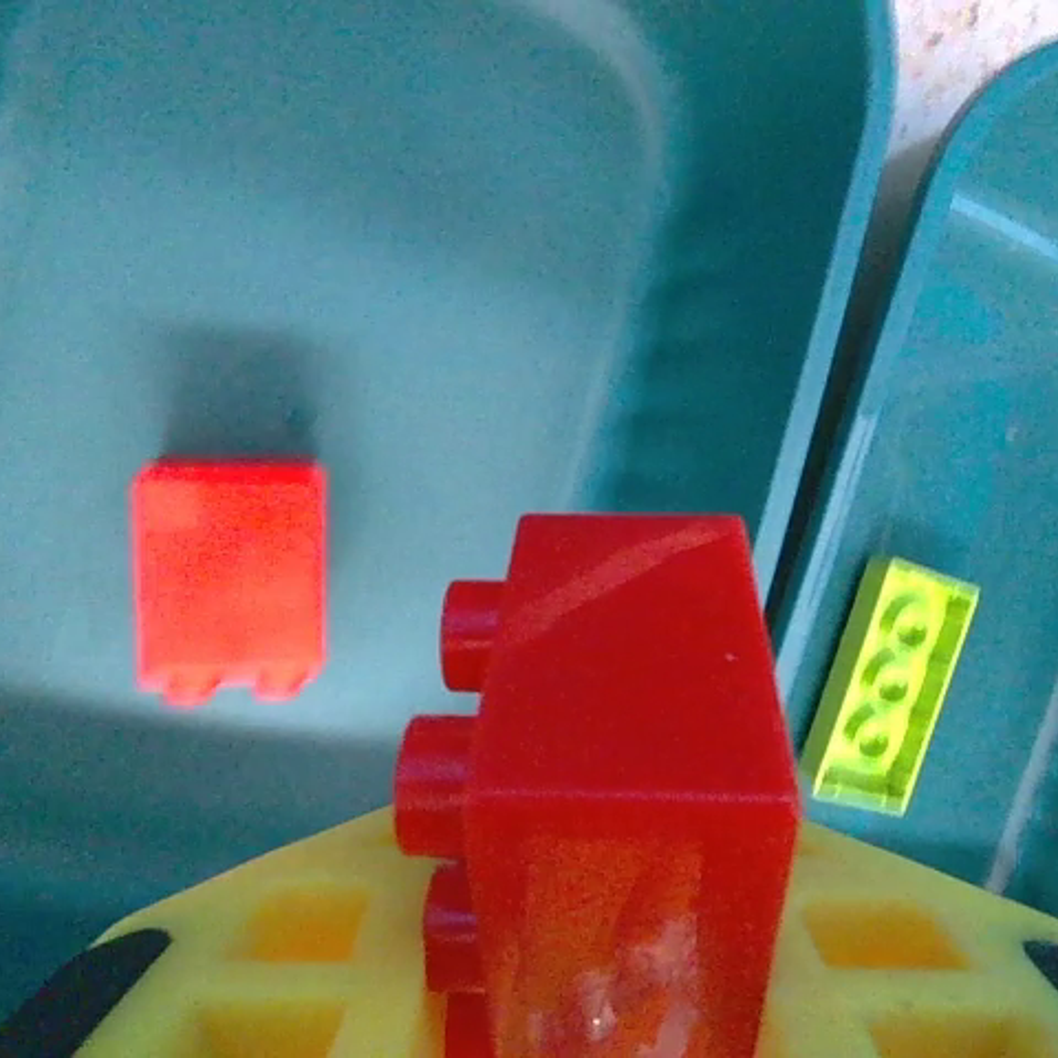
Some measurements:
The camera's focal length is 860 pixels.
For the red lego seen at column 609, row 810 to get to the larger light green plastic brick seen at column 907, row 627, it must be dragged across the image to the right.
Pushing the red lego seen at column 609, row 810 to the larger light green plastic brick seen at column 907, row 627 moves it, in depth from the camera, farther
